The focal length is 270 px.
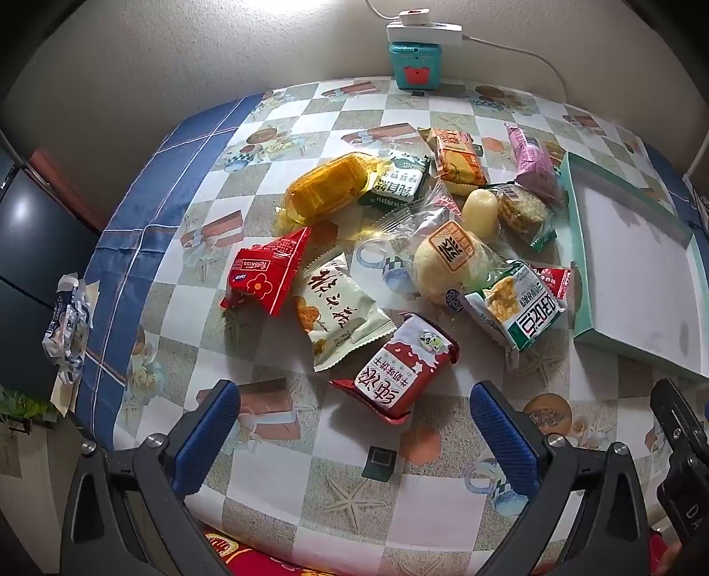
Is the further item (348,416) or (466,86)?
(466,86)

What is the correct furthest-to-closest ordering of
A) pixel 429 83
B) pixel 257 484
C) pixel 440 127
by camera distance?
pixel 429 83
pixel 440 127
pixel 257 484

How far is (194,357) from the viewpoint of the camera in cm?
22.2

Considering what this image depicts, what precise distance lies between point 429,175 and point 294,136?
202 mm

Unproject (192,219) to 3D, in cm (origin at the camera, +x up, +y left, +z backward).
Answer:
(9.3, 21.0, -30.5)

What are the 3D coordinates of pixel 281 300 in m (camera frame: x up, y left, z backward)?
(-0.009, 0.052, -0.190)

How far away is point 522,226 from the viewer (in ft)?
0.661

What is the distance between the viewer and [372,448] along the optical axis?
0.167 metres

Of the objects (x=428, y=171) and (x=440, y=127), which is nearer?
(x=428, y=171)

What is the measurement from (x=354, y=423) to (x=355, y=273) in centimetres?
12.2

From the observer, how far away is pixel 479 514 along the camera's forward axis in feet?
0.424

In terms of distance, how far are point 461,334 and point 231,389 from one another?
16.4 cm

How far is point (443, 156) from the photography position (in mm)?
227

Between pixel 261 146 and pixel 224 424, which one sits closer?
pixel 224 424

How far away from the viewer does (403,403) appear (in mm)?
160

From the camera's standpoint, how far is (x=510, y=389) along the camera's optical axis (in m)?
0.171

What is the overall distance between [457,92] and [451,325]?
1.305 feet

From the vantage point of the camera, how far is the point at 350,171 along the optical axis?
233 mm

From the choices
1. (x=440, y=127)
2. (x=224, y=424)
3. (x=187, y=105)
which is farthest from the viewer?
(x=187, y=105)

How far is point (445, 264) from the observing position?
0.178 m

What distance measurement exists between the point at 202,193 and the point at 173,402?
10.80 inches

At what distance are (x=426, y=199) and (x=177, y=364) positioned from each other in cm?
27.1

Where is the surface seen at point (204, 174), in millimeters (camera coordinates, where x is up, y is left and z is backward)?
(178, 228, -347)
